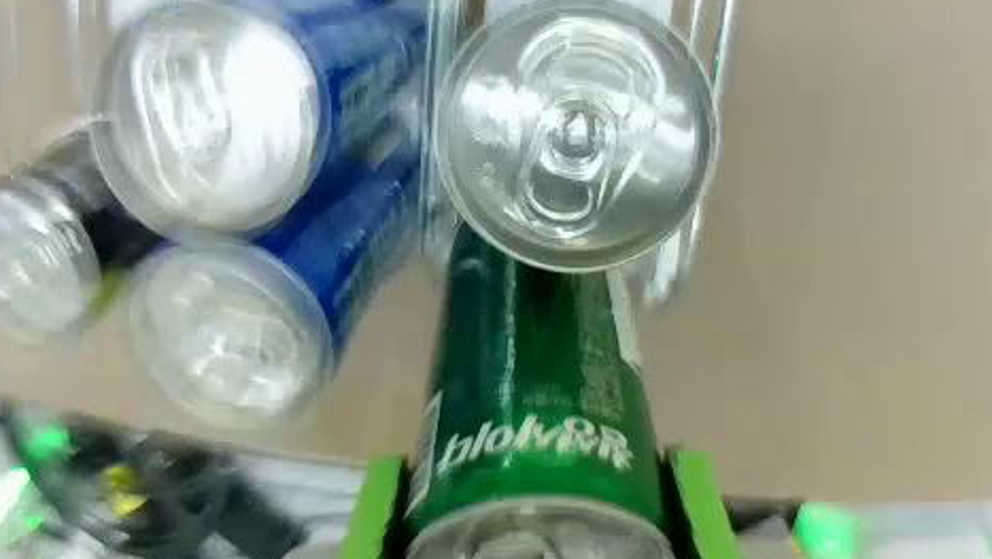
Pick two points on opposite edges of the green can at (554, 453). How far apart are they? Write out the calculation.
Physical size ≈ 4.2 cm
Edge pixels: (424, 432), (657, 471)
Size in the image = √((657 − 424)² + (471 − 432)²) = 236 px
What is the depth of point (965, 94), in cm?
27.2
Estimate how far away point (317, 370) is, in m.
0.17
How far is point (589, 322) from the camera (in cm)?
16.0
